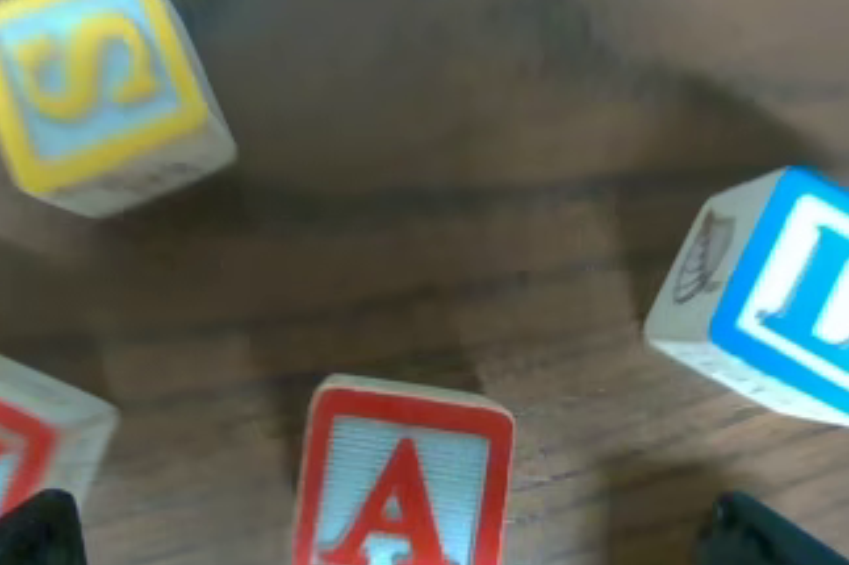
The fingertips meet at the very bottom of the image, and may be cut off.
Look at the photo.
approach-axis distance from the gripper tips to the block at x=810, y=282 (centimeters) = 3.9
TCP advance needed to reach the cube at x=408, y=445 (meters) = 0.025
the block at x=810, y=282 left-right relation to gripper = right
